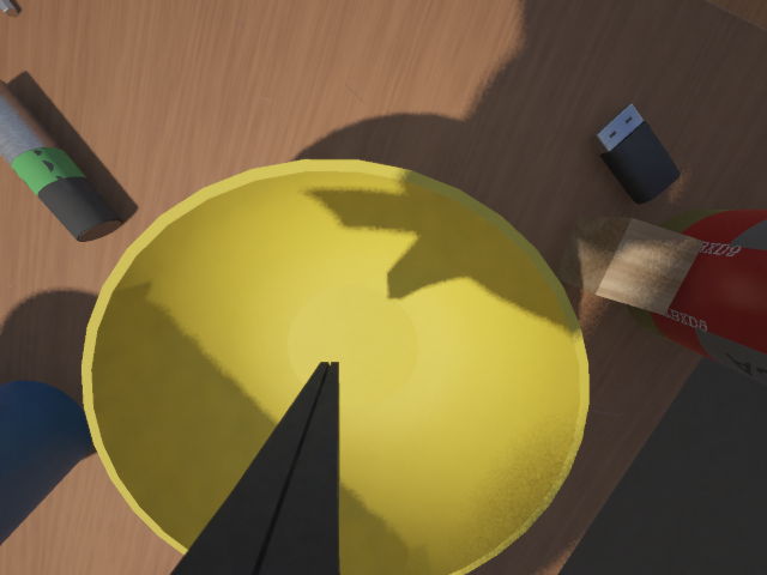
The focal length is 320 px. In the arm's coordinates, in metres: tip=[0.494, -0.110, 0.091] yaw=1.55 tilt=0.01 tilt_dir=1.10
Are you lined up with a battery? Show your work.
Battery: pixel (52, 171)
Where the gripper would land: (345, 324)
Offset right in the image ≈ -0.114 m
Offset up in the image ≈ 0.070 m
Image right, in the arm's axes = (cos(yaw), sin(yaw)) = (cos(1.55), sin(1.55)) = (0.021, 1.000)
Image up, in the arm's axes = (-sin(yaw), cos(yaw)) = (-1.000, 0.021)
Move = offset right · image right + offset up · image up = -0.114 · (0.021, 1.000) + 0.070 · (-1.000, 0.021) = (-0.072, -0.113) m
New position = tip + move = (0.494, -0.110) + (-0.072, -0.113) = (0.422, -0.223) m
Distance to move = √((-0.072)² + (-0.113)²) = 0.134 m
Lined up (within 0.02 m)? 0.134 ≥ 0.02, so no
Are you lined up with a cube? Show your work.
Cube: pixel (628, 261)
Where the gripper would land: (345, 324)
Offset right in the image ≈ 0.113 m
Offset up in the image ≈ 0.036 m
Image right, in the arm's axes = (cos(yaw), sin(yaw)) = (cos(1.55), sin(1.55)) = (0.021, 1.000)
Image up, in the arm's axes = (-sin(yaw), cos(yaw)) = (-1.000, 0.021)
Move = offset right · image right + offset up · image up = 0.113 · (0.021, 1.000) + 0.036 · (-1.000, 0.021) = (-0.034, 0.114) m
New position = tip + move = (0.494, -0.110) + (-0.034, 0.114) = (0.460, 0.004) m
Distance to move = √((-0.034)² + 0.114²) = 0.119 m
Lined up (within 0.02 m)? 0.119 ≥ 0.02, so no
